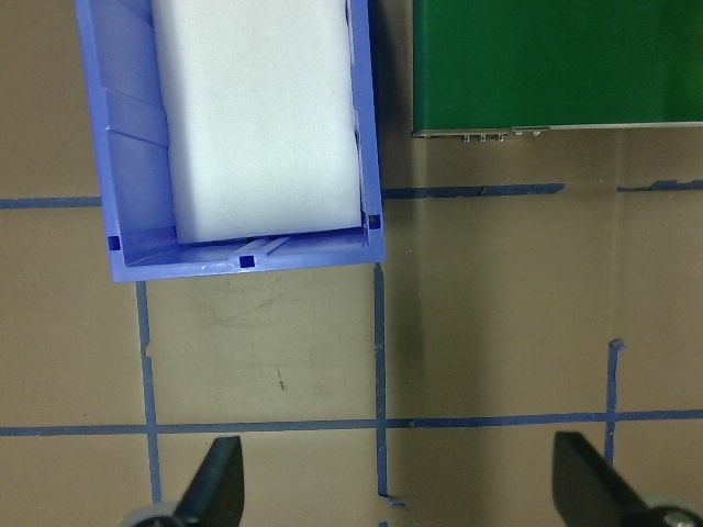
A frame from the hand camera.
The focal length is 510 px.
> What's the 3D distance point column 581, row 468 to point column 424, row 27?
0.387 meters.
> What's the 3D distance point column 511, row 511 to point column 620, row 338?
0.222 meters.
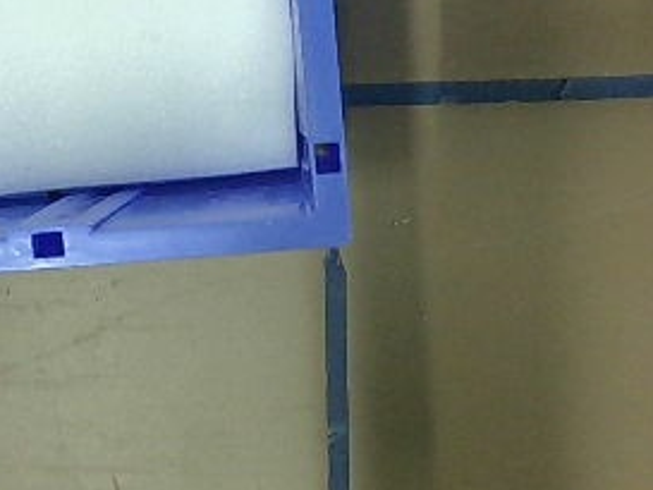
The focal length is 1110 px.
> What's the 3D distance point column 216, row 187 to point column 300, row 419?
0.124 meters.
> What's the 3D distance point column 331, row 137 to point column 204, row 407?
0.200 meters.
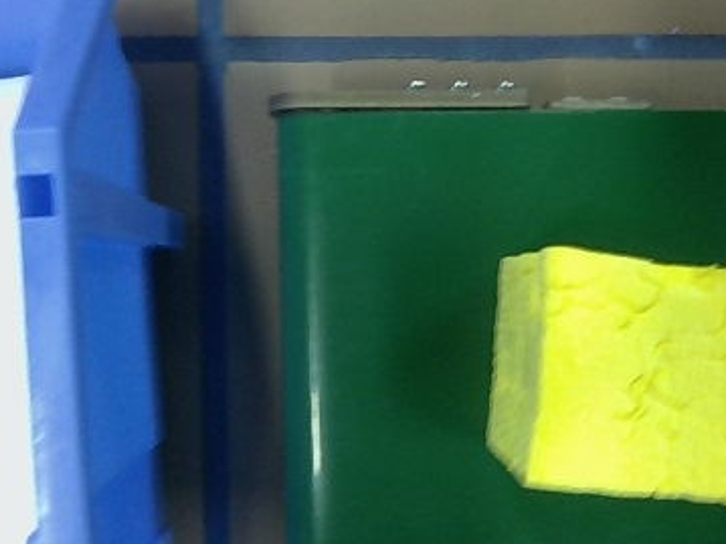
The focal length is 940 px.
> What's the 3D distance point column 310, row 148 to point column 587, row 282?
0.097 meters.
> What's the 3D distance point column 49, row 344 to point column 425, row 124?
0.127 meters.
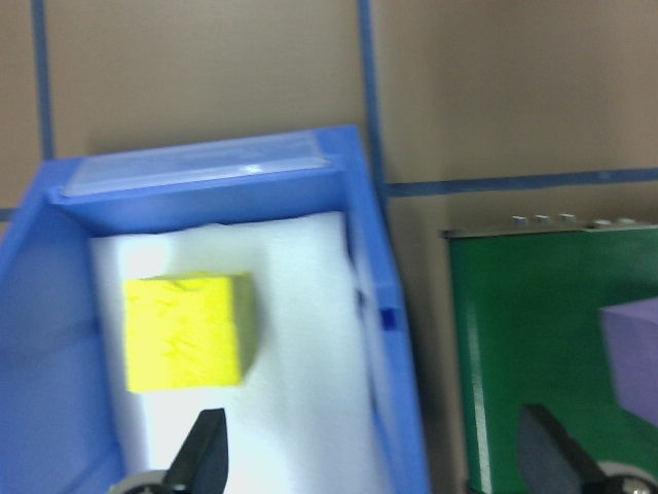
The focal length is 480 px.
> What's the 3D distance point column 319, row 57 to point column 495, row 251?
0.181 meters.
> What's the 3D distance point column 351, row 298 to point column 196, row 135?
0.160 meters.
